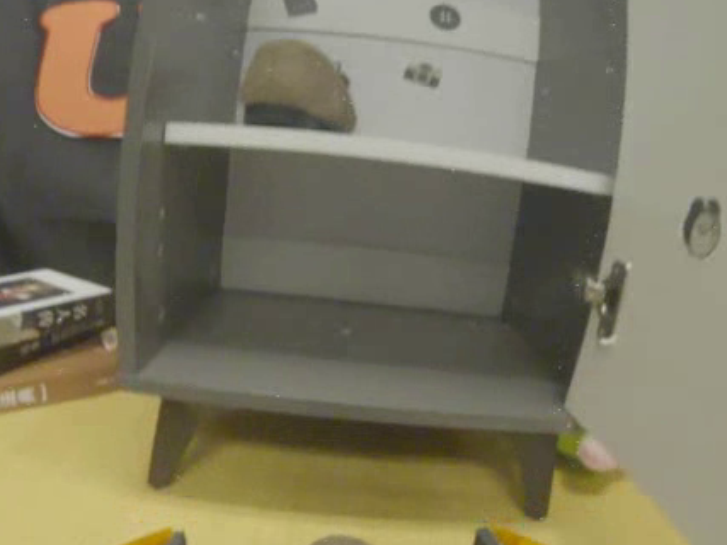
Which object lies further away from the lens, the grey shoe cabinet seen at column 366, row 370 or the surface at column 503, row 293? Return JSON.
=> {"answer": "surface at column 503, row 293"}
